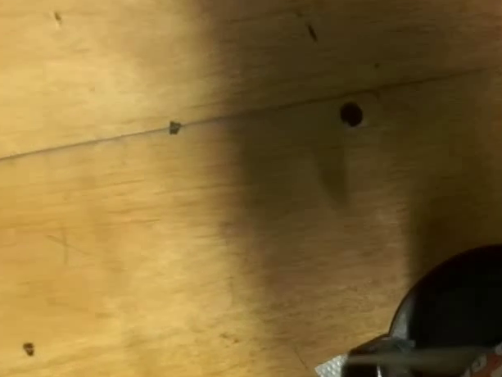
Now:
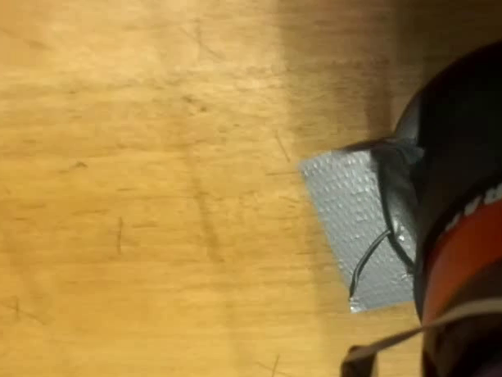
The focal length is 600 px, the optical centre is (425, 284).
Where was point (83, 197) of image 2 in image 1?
out of view
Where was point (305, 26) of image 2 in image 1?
[312, 268]
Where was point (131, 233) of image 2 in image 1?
out of view
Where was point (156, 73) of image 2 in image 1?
[198, 320]
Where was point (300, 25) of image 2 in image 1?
[308, 268]
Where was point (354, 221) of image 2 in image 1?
out of view
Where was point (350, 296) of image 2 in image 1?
out of view
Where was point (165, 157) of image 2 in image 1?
out of view
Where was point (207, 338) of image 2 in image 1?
out of view
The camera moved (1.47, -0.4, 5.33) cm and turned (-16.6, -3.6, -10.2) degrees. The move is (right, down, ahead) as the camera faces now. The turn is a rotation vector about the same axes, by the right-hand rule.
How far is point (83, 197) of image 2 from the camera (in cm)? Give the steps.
Same point in image 1: out of view, so can't triangulate
Estimated depth ~ 23.1 cm
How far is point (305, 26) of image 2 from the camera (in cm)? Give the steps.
Same point in image 1: (312, 268)
Lens distortion: small
Corrected for the turn = (312, 268) rotated by (16.6, 3.6, 10.2) degrees = (366, 72)
Disparity in x = 366 - 305 = 61 px
Pixels from centre = 366 - 425 = -59 px
Depth = (focal length * move right - pixels from centre * move ahead) / disparity = (600 * 1.47 - (-59) * 5.33) / 61 = (882 - (-314.47)) / 61 = 1196.47 / 61 = 19.6 cm
